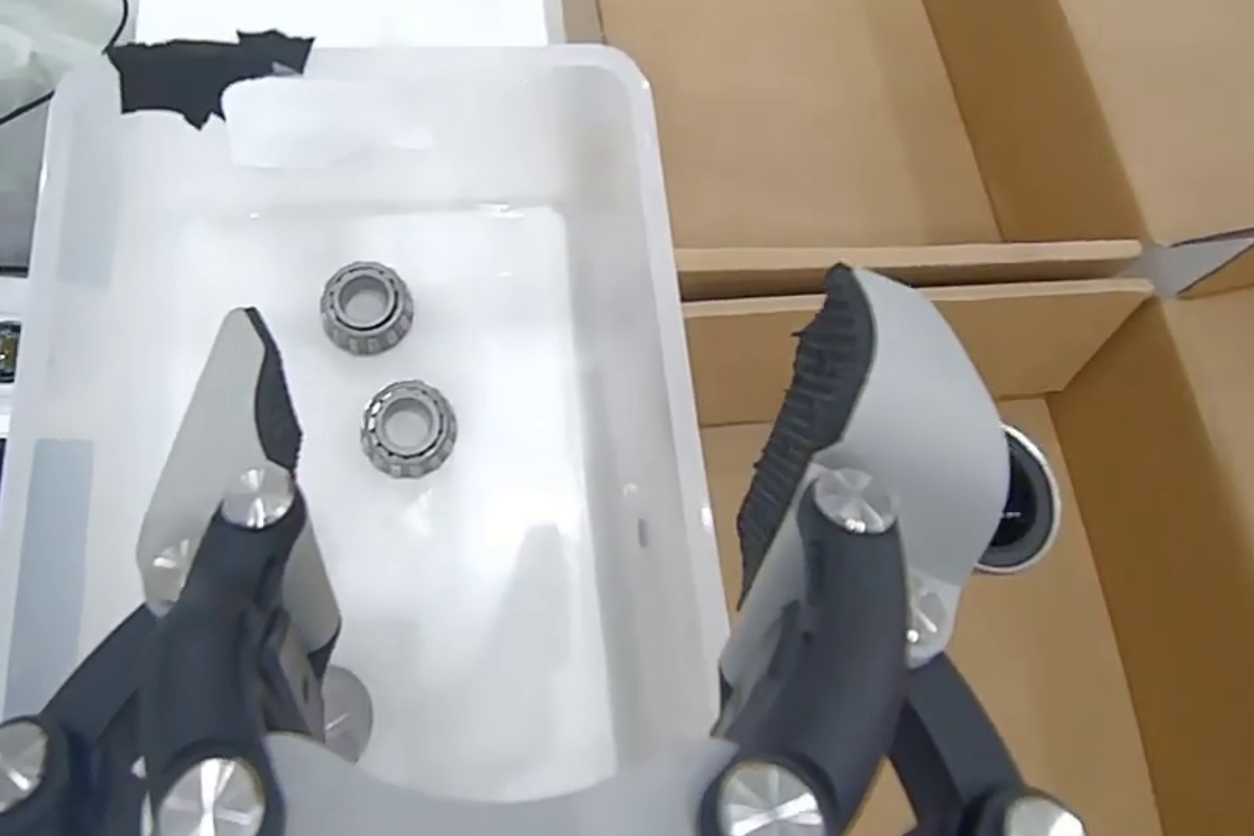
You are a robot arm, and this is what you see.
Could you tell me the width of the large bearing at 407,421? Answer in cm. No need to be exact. 4
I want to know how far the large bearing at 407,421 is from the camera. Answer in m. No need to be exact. 0.30
